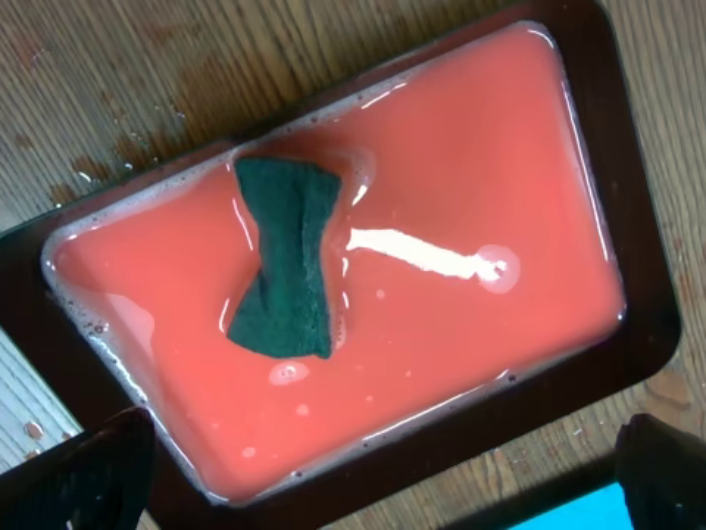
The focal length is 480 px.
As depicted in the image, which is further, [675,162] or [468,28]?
[675,162]

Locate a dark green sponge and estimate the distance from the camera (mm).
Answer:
(286, 256), 208 mm

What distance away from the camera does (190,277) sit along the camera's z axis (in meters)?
0.232

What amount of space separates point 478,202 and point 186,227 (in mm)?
138

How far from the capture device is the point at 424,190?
22.7 centimetres

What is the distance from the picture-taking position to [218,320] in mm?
239

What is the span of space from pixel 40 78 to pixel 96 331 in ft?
0.372

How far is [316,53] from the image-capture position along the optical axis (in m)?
0.214

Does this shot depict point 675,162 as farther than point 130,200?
Yes

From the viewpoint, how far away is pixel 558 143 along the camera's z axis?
0.223 meters

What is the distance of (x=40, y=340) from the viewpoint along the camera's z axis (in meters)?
0.210

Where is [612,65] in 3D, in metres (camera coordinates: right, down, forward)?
(0.106, -0.082, 0.186)

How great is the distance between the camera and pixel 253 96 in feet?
0.714

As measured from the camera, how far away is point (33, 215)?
227mm

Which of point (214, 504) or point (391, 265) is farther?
point (214, 504)

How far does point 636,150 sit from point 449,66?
8.9cm

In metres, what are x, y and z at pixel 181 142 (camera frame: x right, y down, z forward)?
(-0.077, -0.055, 0.222)

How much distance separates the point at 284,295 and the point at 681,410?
262 mm
